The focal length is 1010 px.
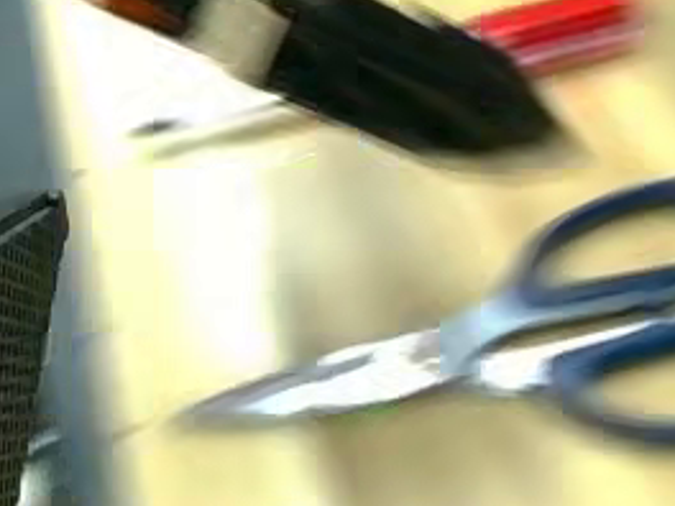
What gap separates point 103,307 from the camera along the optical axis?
0.32 metres

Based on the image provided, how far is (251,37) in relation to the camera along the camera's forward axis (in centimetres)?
20.1

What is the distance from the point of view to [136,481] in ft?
0.95

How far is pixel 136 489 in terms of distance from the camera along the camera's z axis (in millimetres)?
287

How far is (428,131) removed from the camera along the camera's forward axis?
0.23 meters

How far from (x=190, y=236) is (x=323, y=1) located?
0.14 metres

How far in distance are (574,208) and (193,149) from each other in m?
0.13

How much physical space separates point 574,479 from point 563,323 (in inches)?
1.80

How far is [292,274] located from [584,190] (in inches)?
3.86

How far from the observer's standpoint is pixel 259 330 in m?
0.31

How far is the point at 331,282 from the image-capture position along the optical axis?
0.32 m

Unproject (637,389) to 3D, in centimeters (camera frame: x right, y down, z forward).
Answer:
(8.5, 3.8, 29.4)

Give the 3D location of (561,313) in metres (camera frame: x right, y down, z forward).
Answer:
(0.066, 0.017, 0.302)

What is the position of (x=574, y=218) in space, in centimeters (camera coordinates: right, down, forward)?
(7.4, -1.1, 31.8)

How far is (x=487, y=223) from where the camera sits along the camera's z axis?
0.32m

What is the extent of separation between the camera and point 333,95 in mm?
212

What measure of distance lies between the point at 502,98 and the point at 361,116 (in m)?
0.03

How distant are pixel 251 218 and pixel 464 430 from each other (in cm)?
9.7
